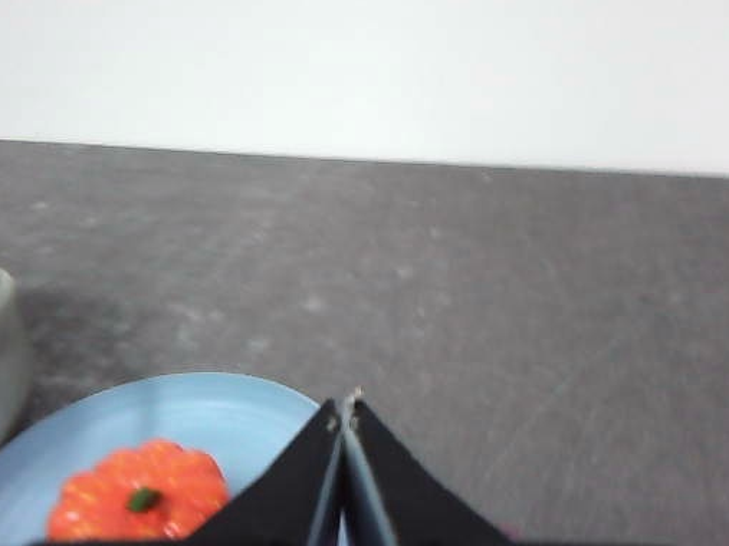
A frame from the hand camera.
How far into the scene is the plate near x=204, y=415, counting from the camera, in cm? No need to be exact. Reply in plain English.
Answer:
It's 38 cm away.
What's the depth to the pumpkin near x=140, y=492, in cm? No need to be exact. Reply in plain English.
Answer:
The camera is 26 cm from the pumpkin near x=140, y=492.
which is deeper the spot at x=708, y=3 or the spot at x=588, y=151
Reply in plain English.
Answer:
It would be the spot at x=588, y=151.
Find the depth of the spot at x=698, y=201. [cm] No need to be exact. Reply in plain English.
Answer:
Around 65 cm.
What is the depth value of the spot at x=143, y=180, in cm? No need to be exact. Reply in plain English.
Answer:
I'd say 75 cm.
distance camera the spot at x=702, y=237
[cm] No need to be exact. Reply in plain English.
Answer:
Estimated at 58 cm.
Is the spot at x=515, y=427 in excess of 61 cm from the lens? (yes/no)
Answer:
no
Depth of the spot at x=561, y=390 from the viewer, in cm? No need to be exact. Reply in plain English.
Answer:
Its depth is about 41 cm.
